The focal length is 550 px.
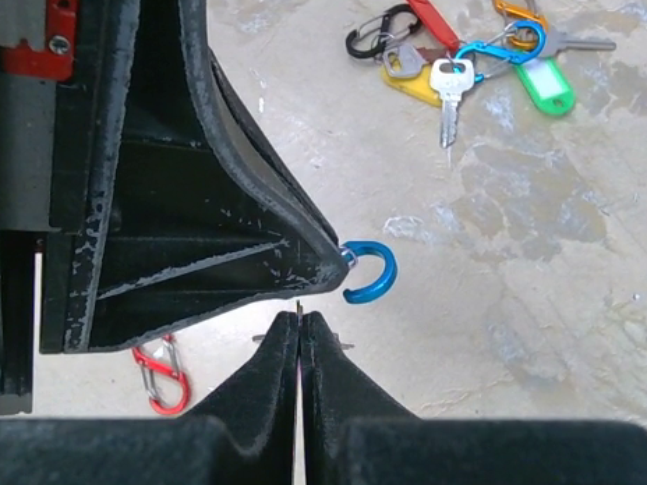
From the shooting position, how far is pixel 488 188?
30.5 centimetres

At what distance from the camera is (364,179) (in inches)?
12.32

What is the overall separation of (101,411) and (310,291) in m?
0.187

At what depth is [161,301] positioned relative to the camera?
0.450 ft

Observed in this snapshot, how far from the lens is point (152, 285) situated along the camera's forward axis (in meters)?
0.134

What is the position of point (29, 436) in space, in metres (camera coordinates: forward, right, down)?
(0.032, -0.018, 0.012)

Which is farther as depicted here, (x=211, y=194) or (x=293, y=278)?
(x=293, y=278)

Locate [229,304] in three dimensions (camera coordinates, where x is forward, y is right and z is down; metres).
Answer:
(0.147, -0.026, 0.017)

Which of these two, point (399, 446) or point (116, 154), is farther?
point (116, 154)

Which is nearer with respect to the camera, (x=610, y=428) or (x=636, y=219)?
(x=610, y=428)

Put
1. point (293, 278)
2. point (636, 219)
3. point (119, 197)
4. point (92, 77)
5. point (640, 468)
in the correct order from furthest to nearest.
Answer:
point (636, 219), point (293, 278), point (119, 197), point (92, 77), point (640, 468)

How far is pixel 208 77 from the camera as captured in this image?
8.3 cm

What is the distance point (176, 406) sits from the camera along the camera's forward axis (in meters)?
0.283

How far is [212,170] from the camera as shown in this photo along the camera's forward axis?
115 millimetres

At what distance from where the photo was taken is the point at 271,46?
0.343m

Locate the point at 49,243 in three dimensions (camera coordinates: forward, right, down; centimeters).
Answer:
(9.4, -4.8, 0.0)

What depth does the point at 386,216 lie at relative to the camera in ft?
1.003

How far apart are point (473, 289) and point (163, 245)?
0.204m

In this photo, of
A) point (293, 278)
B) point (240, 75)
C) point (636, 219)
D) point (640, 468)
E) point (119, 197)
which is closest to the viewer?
point (640, 468)

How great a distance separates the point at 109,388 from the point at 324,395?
0.241 meters

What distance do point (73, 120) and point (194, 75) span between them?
0.063ft

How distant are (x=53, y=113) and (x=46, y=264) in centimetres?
3.8

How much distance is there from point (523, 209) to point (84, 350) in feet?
0.803
